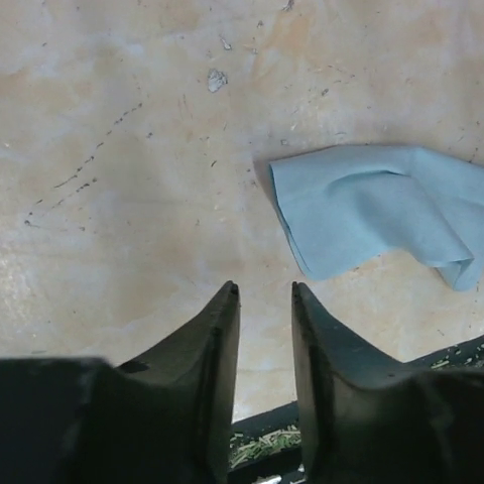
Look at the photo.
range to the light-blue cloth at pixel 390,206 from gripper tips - 80 millimeters
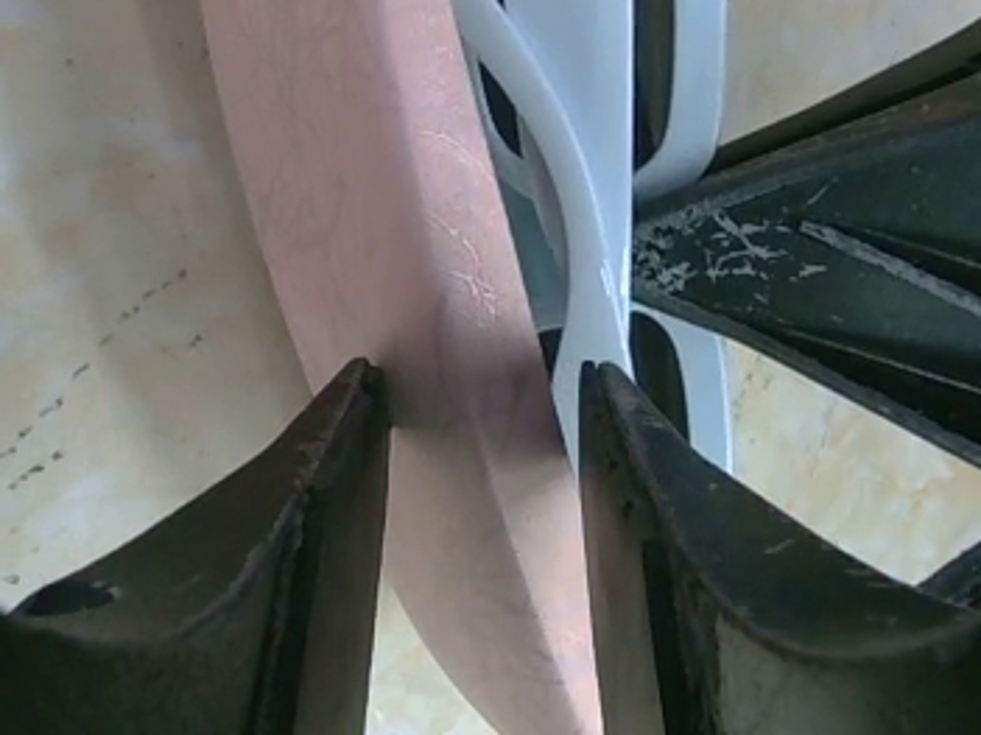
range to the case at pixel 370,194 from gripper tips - 32 millimeters
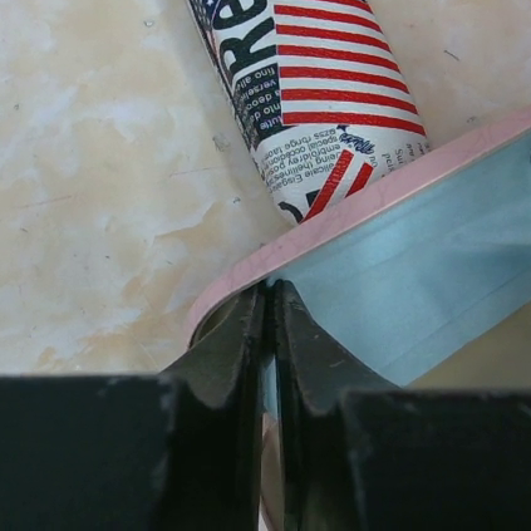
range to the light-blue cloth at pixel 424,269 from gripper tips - 58 millimeters
